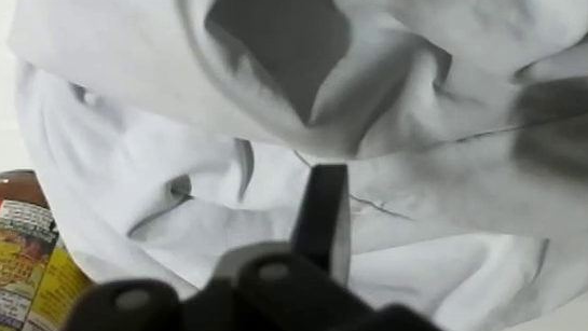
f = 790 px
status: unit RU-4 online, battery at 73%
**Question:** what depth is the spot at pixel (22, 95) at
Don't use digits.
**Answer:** thirty-two centimetres

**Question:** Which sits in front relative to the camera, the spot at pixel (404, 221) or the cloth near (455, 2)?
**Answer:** the cloth near (455, 2)

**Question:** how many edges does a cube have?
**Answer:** twelve edges

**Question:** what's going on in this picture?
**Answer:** a dark gripper is held over a crumpled pile of pale fabric, with part of a colorful labeled container at the left edge.

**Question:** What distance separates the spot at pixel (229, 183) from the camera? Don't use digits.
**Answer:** thirty centimetres

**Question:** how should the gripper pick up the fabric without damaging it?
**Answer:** pinch a raised fold gently and lift slowly so it doesn't snag or stretch.

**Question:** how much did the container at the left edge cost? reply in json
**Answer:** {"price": null, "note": "can't tell from the photo"}

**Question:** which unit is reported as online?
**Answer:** the unit online is RU-4.

